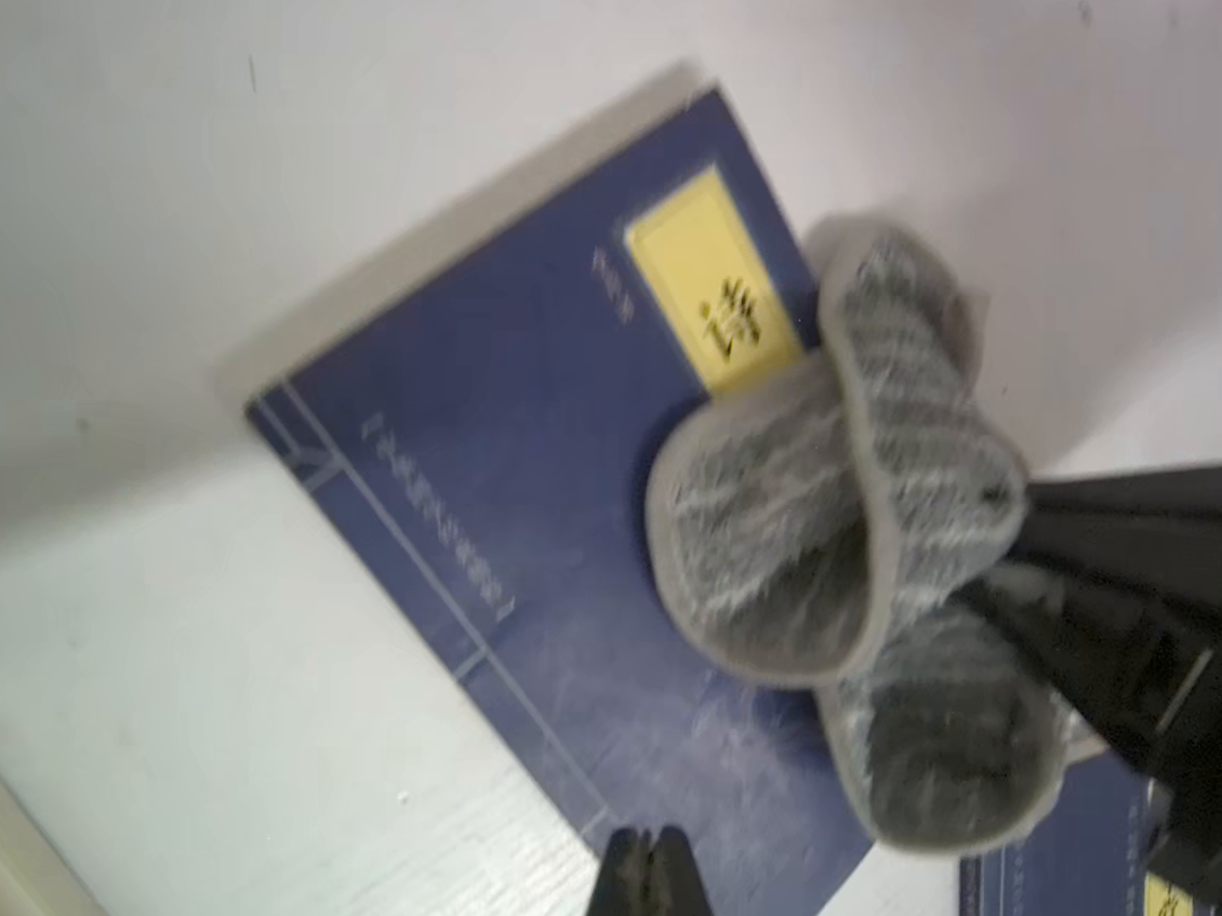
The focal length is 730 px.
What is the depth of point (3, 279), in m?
0.123
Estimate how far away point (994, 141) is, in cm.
23.2
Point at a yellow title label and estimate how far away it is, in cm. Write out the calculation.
Location: (689, 241)
Opposite edges: (667, 198), (755, 379)
Span in pixels = √((755 − 667)² + (379 − 198)²) = 201 px
Actual span ≈ 4.7 cm
Distance = focal length × actual span ÷ span in pixels = 730 × 4.7 ÷ 201 = 17.1 cm
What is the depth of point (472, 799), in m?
0.165
